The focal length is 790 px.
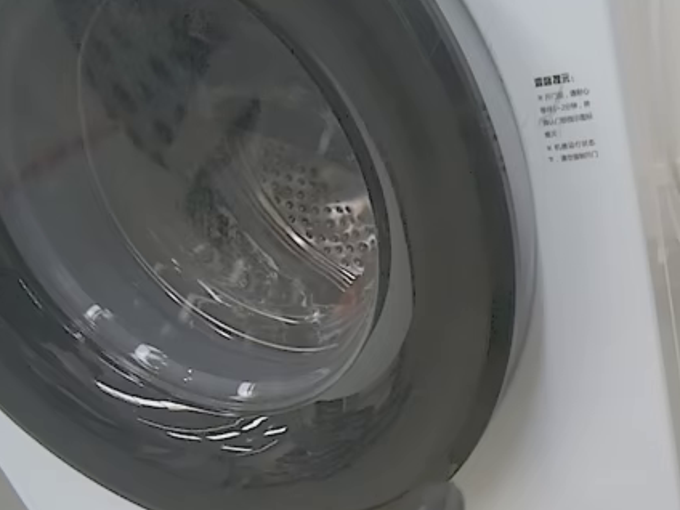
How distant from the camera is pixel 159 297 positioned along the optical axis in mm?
650

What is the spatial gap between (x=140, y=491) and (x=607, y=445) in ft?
1.137

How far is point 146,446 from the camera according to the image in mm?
615

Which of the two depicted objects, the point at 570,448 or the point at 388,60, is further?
the point at 570,448

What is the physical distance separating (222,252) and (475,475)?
9.17 inches

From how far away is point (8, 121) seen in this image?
609mm

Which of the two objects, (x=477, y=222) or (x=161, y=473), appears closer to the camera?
(x=477, y=222)

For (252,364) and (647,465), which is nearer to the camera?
(647,465)

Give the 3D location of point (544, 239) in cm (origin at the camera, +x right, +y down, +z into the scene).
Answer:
(11.3, -1.0, 44.4)

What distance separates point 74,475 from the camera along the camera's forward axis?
2.318 ft

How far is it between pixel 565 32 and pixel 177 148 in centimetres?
27.8

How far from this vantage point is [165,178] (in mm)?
596

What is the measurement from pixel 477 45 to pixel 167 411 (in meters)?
0.351

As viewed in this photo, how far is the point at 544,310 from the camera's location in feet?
1.507

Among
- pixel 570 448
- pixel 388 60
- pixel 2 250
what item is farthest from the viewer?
pixel 2 250

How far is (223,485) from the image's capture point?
58.6 centimetres

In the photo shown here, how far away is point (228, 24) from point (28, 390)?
0.311 m

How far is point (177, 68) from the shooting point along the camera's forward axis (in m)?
0.546

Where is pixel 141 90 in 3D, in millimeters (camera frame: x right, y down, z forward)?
(-116, -99, 569)

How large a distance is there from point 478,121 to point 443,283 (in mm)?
91

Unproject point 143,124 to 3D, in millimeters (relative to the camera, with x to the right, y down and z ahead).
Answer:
(-119, -80, 584)

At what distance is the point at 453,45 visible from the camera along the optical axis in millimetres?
393

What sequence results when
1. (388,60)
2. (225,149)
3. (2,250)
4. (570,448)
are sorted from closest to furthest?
1. (388,60)
2. (570,448)
3. (225,149)
4. (2,250)
